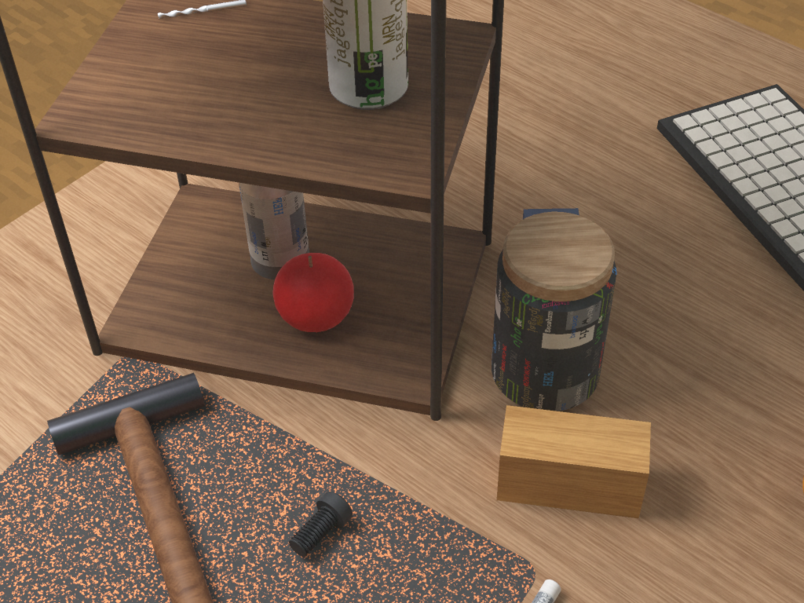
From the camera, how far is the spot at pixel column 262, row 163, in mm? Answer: 765
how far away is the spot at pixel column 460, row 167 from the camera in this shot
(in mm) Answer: 1089
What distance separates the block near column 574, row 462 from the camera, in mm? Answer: 805
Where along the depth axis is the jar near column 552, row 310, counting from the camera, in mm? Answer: 814
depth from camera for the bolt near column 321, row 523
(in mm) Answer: 819
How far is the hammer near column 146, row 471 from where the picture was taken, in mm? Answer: 840
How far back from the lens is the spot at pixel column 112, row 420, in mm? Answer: 874
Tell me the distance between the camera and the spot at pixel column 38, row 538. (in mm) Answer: 835
